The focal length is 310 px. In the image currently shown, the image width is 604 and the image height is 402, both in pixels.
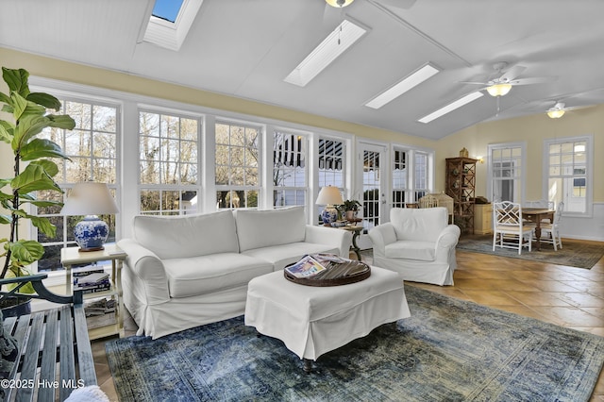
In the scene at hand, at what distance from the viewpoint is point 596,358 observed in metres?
2.07

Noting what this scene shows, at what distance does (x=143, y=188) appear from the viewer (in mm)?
3453

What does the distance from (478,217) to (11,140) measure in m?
8.70

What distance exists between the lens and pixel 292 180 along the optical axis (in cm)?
489

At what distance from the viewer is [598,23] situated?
3.45 meters

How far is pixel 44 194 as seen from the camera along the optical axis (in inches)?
117

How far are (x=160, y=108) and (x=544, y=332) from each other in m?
4.23

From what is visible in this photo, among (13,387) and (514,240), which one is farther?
(514,240)

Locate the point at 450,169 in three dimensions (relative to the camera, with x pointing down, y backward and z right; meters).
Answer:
(-0.80, -7.82, 3.75)

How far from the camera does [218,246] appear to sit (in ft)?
10.5

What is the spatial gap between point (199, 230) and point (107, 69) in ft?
6.18

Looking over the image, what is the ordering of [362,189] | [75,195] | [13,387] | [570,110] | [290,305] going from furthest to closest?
[570,110] > [362,189] > [75,195] > [290,305] > [13,387]

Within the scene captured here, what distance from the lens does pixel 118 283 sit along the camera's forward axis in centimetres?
248

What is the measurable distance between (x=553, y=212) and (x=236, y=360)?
21.0 ft

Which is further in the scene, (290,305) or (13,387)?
(290,305)

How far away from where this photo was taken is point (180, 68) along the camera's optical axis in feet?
11.0

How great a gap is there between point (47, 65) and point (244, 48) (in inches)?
71.8

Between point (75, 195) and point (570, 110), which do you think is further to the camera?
point (570, 110)

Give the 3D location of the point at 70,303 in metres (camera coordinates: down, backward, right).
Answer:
(0.63, -1.92, -1.43)

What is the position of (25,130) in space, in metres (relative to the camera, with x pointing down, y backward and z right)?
(-0.48, -2.10, -1.87)

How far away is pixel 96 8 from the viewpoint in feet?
8.11

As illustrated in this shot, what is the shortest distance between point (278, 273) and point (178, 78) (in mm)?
2519

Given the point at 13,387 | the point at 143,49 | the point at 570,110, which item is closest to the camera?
the point at 13,387
